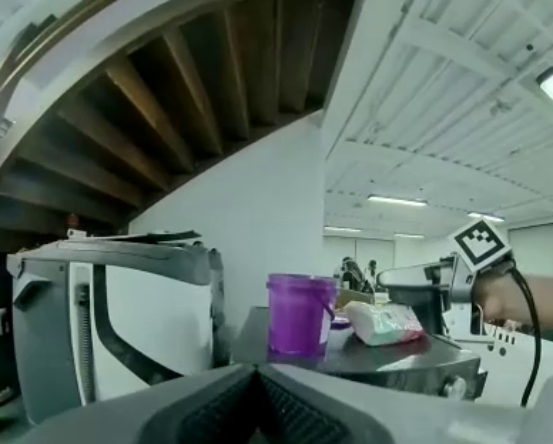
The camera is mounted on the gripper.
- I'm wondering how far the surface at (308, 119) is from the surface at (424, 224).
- Around 3.38 metres.
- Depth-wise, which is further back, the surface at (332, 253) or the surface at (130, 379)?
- I'd go with the surface at (332, 253).
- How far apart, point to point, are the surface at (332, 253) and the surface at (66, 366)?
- I'd say 4.13 metres.
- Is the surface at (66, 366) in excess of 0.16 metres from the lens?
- yes
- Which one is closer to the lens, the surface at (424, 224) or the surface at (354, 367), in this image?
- Going with the surface at (354, 367).
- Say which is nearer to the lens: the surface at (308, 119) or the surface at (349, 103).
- The surface at (349, 103), it seems.
